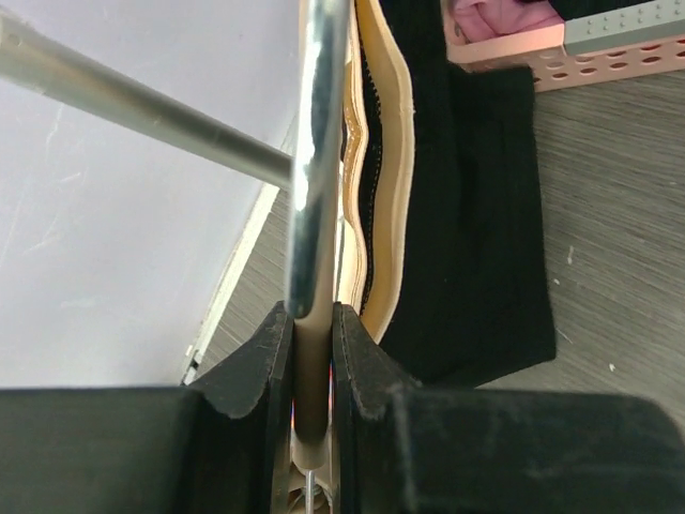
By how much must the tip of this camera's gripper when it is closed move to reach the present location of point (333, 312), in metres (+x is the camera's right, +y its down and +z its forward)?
(0.009, -0.003, -0.020)

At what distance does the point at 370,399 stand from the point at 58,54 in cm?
20.2

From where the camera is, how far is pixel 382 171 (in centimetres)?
15.1

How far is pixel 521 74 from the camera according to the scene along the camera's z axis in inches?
10.23

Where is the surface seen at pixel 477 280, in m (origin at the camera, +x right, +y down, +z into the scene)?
(0.079, 0.013, 0.275)

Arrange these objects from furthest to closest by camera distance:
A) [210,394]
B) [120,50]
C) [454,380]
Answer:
[120,50]
[454,380]
[210,394]

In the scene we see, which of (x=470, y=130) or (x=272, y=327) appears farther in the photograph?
(x=470, y=130)

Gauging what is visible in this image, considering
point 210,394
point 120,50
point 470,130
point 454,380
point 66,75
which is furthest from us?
point 120,50

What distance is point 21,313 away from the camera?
37.4 centimetres

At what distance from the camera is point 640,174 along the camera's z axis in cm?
27.3

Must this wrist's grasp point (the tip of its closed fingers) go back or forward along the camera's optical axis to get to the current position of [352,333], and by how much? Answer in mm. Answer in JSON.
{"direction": "back", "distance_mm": 37}

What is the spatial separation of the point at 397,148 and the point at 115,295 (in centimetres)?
37.8

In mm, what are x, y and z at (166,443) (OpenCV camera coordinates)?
(-13, 14, 34)

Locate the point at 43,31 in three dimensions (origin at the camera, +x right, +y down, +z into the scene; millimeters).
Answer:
(-202, -152, 299)

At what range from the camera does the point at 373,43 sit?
13.9 cm

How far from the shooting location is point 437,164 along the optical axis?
21.9 cm

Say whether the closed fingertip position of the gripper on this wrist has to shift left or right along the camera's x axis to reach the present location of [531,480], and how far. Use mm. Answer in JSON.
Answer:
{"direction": "right", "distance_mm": 24}

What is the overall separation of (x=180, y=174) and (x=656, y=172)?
1.195 ft

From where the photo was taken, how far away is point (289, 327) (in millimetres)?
119

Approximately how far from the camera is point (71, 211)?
367mm

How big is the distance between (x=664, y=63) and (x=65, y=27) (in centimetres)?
37.3

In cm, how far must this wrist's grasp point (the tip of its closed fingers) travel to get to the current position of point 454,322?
14.8

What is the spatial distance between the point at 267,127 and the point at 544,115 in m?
0.27

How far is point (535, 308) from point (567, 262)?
34 millimetres

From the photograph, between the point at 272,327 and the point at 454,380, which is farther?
the point at 454,380

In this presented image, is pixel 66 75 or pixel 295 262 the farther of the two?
pixel 66 75

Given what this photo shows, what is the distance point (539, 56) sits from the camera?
0.25 m
